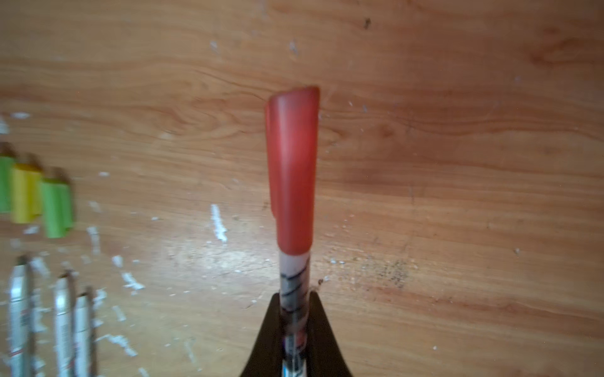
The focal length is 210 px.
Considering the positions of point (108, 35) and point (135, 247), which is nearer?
point (108, 35)

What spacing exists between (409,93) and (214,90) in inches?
5.05

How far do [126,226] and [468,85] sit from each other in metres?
0.26

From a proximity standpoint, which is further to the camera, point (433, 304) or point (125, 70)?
point (433, 304)

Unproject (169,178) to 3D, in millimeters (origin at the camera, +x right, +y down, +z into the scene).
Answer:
(-93, -2, 156)

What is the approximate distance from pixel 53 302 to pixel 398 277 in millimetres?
291

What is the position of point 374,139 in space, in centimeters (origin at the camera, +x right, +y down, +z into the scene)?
(5.3, -2.7, 14.2)

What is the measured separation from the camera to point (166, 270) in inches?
6.73

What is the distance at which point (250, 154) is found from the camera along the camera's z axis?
149mm

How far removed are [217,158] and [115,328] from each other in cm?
17.3

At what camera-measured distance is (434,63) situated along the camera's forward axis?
132mm

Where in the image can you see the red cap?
[293, 170]

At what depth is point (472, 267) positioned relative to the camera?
0.512ft

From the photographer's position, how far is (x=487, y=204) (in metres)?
0.15

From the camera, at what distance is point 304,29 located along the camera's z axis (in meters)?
0.13

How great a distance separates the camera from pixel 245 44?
0.14 m

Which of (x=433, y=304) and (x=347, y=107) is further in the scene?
(x=433, y=304)

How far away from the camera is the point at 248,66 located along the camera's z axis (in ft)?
0.45
